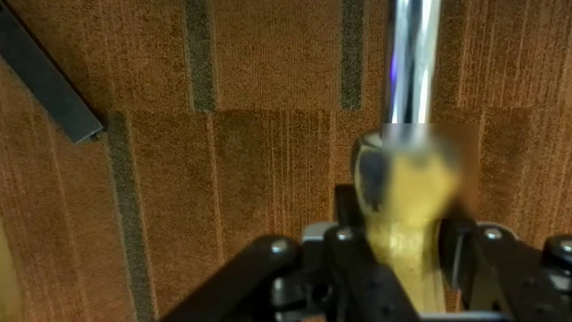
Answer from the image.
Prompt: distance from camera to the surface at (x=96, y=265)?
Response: 1123 mm

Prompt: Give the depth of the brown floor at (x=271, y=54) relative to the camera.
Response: 956 mm

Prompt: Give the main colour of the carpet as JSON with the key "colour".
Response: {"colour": "brown"}

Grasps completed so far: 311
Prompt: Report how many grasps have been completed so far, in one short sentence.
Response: So far, 311 grasps have been completed.

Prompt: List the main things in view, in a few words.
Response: Carpet, black gripper, shiny metal rod, yellowish object, dark bar

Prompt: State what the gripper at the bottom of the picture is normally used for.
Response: It is normally used for grasping and holding objects.

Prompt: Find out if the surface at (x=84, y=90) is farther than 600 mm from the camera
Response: yes

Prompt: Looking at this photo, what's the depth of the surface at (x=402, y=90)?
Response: 127 mm

